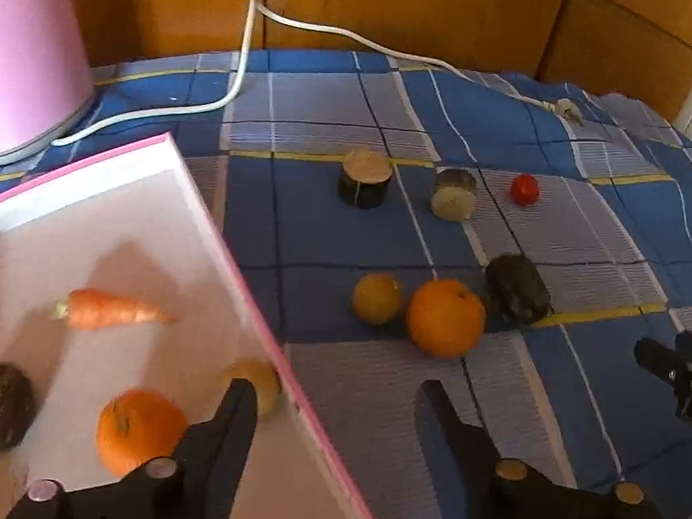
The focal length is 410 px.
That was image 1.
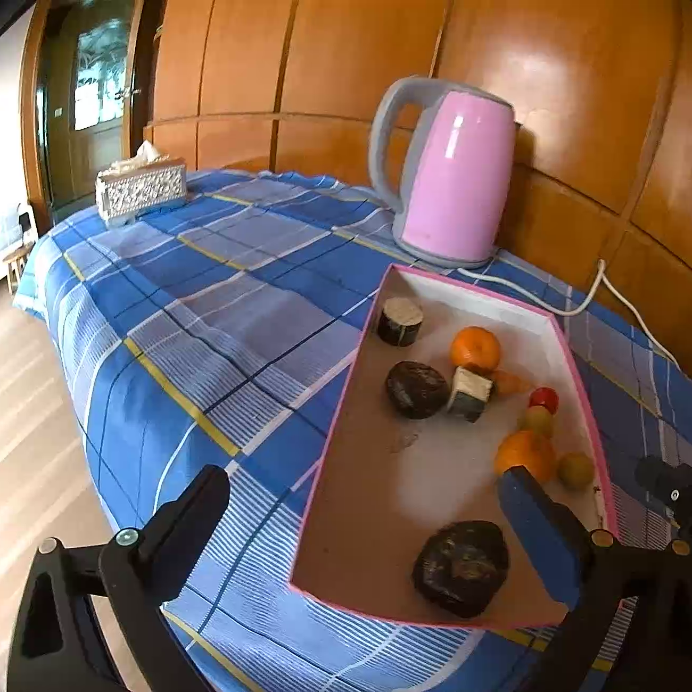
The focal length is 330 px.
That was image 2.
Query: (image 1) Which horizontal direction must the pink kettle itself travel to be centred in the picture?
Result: right
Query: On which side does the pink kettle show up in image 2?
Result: right
